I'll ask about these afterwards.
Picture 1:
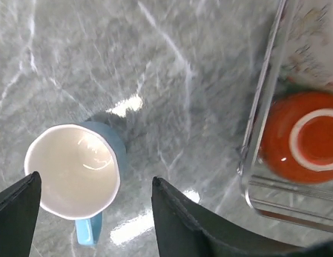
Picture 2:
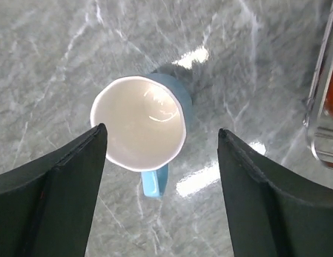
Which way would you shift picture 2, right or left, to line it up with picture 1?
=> left
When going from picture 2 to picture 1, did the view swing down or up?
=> up
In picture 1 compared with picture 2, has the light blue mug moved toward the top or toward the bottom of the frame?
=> toward the bottom
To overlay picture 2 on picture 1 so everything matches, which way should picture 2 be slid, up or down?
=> down
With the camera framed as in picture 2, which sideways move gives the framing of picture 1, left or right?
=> right
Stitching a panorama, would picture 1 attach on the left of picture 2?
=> no
